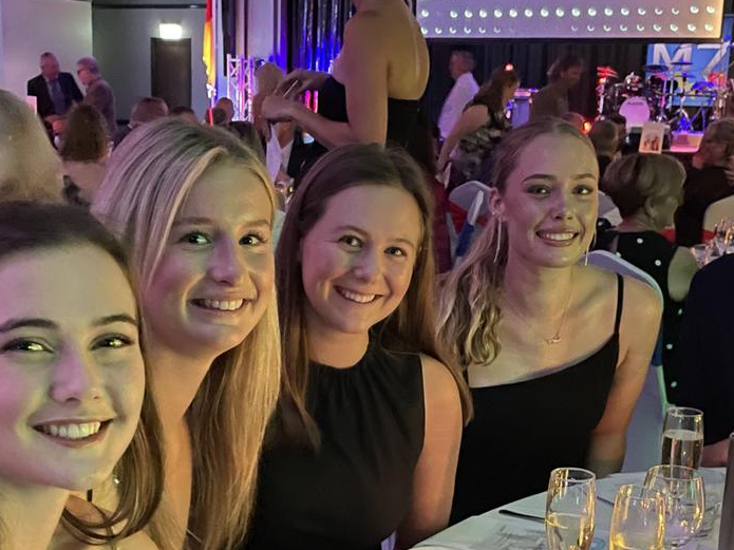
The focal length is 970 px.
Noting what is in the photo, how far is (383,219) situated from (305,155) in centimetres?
178

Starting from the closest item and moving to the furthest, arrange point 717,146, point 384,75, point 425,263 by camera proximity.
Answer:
point 425,263 < point 384,75 < point 717,146

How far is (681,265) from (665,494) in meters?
2.59

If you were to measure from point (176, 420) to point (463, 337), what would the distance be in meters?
0.81

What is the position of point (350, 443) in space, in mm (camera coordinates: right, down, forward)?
(-32, 325, 1869)

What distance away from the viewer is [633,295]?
7.86 feet

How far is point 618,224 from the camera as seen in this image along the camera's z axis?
16.0 ft

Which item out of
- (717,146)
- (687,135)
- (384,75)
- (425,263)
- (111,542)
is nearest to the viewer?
(111,542)

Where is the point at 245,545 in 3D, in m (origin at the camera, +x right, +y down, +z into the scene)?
(-0.23, 0.51, 1.83)

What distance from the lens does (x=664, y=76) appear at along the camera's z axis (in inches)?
415

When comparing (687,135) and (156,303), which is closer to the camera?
(156,303)

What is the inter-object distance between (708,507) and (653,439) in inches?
59.3

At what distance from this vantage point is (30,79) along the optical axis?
12.4 meters

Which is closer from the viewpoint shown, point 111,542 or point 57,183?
point 111,542

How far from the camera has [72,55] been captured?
13.7m

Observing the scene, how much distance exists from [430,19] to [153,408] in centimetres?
607

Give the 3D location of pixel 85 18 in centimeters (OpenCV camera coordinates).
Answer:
(-397, -362, 1381)

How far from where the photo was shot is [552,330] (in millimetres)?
2326

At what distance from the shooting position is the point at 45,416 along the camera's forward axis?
1144 millimetres

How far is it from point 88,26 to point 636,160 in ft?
38.2

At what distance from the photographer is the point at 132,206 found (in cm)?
163

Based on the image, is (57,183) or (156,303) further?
(57,183)

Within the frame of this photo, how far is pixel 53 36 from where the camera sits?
13140mm
